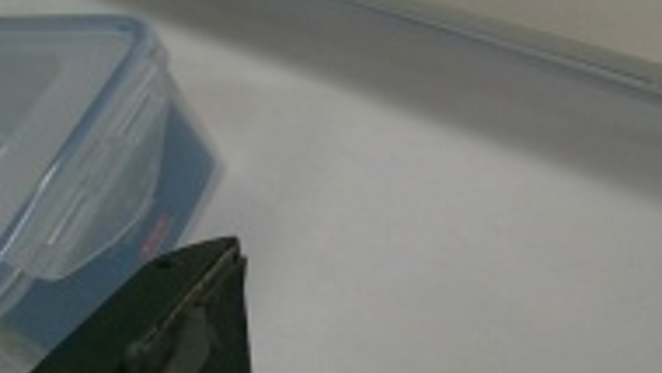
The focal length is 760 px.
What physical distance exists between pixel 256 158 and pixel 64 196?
96 mm

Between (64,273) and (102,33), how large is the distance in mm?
88

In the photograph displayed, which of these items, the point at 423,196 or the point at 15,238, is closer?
the point at 15,238

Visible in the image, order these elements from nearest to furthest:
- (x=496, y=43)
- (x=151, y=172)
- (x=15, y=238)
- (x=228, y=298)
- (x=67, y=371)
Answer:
(x=67, y=371) → (x=228, y=298) → (x=15, y=238) → (x=151, y=172) → (x=496, y=43)

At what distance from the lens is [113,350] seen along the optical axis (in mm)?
75

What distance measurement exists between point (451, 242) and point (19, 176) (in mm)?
134

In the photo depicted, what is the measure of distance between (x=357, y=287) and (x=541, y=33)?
12.2cm

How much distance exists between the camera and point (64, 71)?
10.65 inches

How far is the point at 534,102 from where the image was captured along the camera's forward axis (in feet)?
0.94

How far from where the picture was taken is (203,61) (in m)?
0.38

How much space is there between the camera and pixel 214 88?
35.8 cm

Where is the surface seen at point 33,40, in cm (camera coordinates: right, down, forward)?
(-10.2, -5.1, 29.0)

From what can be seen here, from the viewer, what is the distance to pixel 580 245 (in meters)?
0.24

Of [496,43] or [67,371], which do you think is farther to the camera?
[496,43]

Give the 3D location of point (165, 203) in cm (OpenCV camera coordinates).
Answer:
(-5.7, 0.7, 28.3)

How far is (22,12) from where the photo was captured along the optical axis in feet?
1.50

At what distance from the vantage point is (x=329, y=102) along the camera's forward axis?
1.068 feet

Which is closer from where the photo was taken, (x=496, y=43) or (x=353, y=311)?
(x=353, y=311)

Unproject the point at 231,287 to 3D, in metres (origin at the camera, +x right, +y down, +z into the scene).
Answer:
(-0.011, 0.012, 0.094)

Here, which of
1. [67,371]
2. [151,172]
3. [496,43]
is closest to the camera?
[67,371]

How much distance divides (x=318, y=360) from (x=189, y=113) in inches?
4.19

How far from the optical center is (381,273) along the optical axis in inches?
10.24
